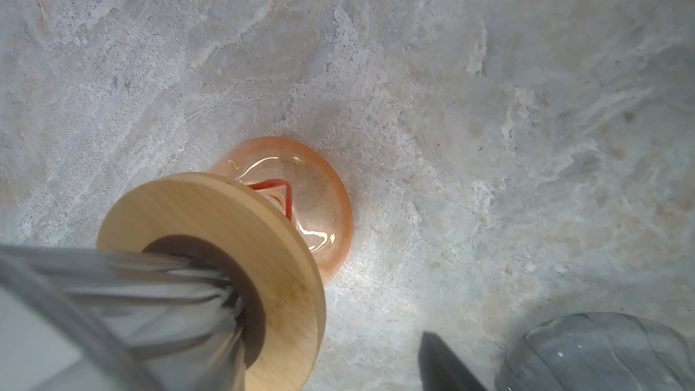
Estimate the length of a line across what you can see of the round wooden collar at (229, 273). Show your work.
Actual size ≈ 8.9 cm
Opposite edges: (147, 183), (313, 366)
Size in pixels = √((313 − 147)² + (366 − 183)²) = 247 px
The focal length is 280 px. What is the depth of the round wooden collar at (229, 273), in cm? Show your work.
Distance from the camera = focal length × actual size ÷ size in pixels = 280 × 8.9 ÷ 247 = 10.1 cm
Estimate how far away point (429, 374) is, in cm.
8.5
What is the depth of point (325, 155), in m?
0.19
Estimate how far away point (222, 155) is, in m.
0.21
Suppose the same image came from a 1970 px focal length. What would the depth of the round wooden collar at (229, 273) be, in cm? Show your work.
Distance from the camera = focal length × actual size ÷ size in pixels = 1970 × 8.9 ÷ 247 = 71.0 cm
